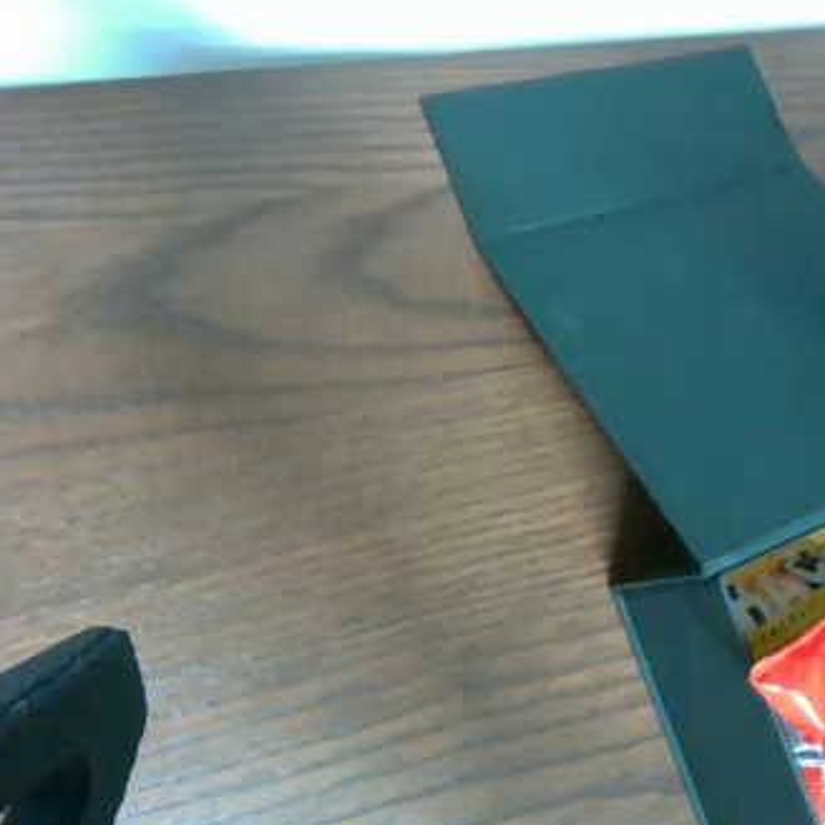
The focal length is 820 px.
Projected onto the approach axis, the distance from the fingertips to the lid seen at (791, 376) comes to 0.24 m.
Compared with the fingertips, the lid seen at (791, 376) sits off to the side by 0.12 m right.
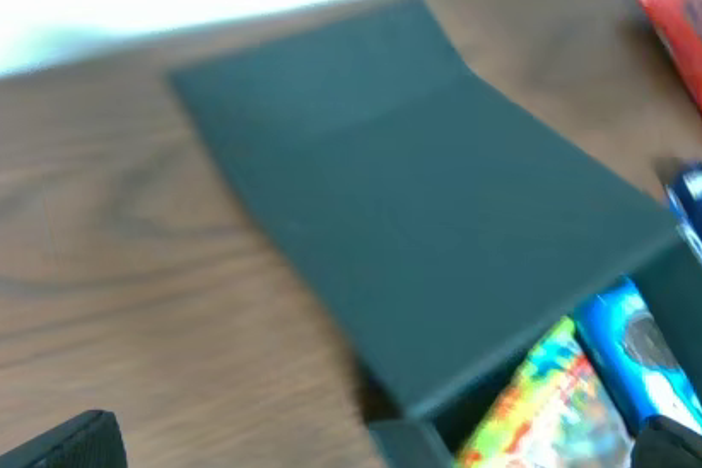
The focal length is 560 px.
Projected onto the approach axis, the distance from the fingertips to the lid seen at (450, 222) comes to 0.21 m.
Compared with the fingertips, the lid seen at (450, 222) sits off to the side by 0.04 m right.
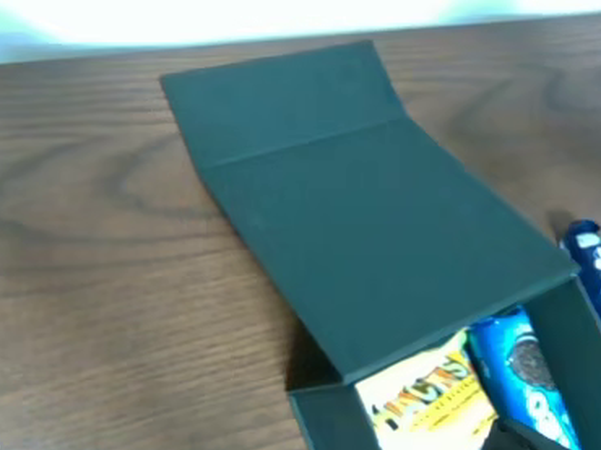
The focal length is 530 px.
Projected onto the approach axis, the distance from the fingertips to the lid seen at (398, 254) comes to 0.24 m.
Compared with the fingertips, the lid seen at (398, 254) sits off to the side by 0.11 m right.
